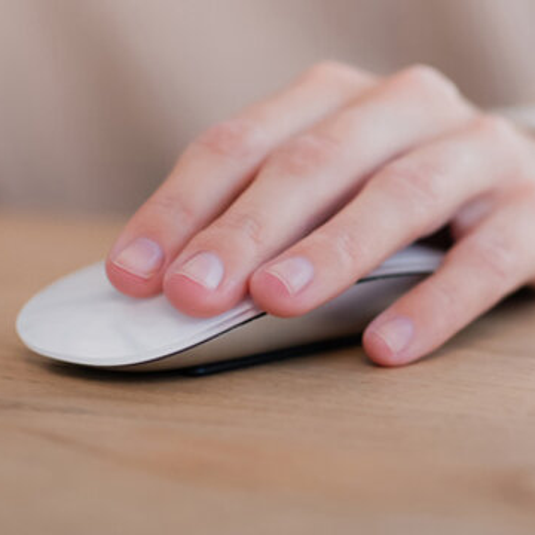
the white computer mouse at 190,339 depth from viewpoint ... 29.0 cm.
